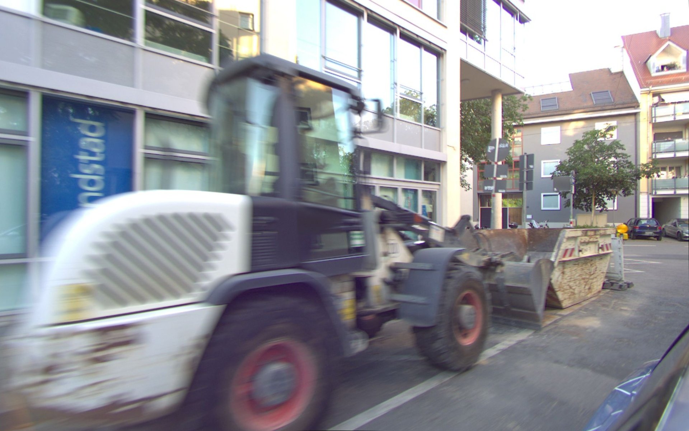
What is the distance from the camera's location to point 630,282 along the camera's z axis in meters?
7.40

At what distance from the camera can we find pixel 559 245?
5530 mm

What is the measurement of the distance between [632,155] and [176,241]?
124 ft

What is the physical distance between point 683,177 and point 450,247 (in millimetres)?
35112

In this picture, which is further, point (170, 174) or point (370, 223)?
point (370, 223)

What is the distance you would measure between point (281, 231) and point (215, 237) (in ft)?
1.44

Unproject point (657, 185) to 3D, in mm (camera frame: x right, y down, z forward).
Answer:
(25595, -2020, 28707)

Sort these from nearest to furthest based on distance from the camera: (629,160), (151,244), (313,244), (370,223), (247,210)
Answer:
(151,244)
(247,210)
(313,244)
(370,223)
(629,160)

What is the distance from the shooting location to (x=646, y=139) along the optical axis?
96.1 ft

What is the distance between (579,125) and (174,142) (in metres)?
37.0

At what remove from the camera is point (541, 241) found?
8579 mm

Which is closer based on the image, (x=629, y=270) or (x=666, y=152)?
(x=629, y=270)

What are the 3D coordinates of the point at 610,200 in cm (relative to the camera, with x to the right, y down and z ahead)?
(2315, -90, 3045)

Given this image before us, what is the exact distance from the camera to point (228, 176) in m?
2.66

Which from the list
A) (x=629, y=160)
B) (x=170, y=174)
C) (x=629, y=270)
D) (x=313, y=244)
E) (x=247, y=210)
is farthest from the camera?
(x=629, y=160)

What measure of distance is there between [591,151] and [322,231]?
30.3 m

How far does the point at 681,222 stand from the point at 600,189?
5.18 m

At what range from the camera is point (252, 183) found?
8.38ft

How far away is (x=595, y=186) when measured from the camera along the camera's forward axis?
25.5 metres

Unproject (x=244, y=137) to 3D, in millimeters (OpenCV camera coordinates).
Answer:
(-744, -555, 2772)

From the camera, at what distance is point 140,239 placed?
6.15 ft

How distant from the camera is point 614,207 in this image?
30.2 metres
